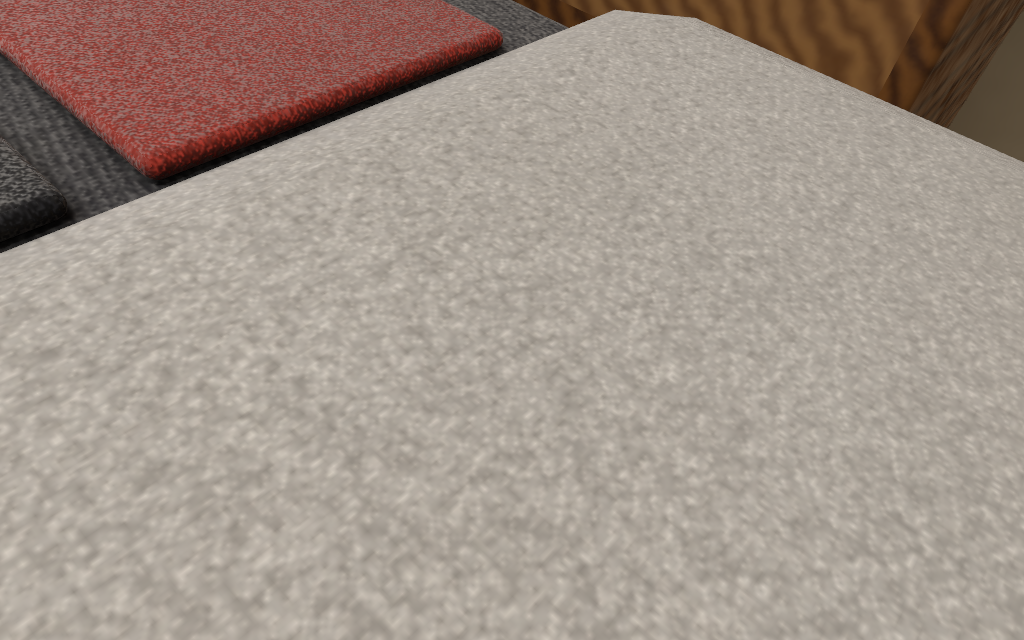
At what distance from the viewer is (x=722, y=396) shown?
0.616 ft

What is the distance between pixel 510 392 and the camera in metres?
0.180

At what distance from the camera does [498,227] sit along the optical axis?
0.740 ft

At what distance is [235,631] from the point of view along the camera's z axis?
0.435ft

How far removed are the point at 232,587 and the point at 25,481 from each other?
0.051 m

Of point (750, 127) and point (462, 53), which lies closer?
point (750, 127)

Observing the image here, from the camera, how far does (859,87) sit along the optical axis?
2.666 ft

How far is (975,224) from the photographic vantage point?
0.261 metres

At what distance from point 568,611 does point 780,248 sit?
147mm

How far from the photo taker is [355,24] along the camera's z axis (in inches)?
23.17

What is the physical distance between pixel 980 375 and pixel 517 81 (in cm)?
19.7

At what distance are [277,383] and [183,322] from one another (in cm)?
3.3

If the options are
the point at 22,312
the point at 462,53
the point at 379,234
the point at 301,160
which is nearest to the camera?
the point at 22,312

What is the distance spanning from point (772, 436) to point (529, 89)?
17.6 cm

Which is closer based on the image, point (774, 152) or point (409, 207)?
point (409, 207)

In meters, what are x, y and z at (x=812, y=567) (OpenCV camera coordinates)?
(0.066, 0.054, 0.156)

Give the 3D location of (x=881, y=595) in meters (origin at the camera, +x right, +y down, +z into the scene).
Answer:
(0.080, 0.060, 0.154)

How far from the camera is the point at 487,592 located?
0.144m

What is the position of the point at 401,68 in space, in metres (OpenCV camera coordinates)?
(-0.086, -0.195, 0.551)

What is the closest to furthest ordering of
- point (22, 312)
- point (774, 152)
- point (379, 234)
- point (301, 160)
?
point (22, 312), point (379, 234), point (301, 160), point (774, 152)

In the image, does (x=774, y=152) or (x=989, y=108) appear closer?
(x=774, y=152)

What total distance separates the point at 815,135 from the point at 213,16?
0.485 m

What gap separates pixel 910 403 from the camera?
7.66 inches
